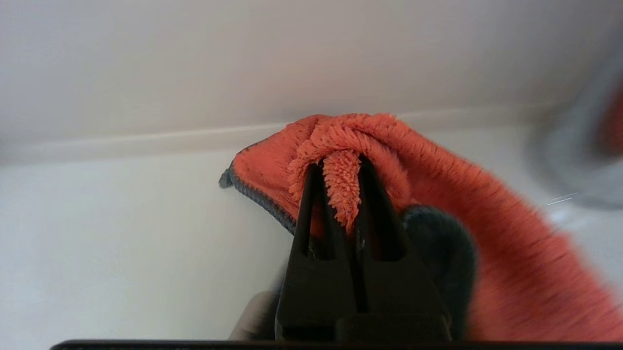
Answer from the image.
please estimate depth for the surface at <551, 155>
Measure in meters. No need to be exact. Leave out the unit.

0.18

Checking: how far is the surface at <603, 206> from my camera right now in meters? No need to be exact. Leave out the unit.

0.16

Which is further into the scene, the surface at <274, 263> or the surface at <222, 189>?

surface at <222, 189>

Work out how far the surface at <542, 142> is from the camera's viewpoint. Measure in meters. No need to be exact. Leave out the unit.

0.19

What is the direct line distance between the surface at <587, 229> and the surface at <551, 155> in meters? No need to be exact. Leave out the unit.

0.05

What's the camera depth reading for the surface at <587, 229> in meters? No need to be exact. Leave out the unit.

0.16

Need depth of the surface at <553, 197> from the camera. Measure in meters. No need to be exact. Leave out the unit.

0.17

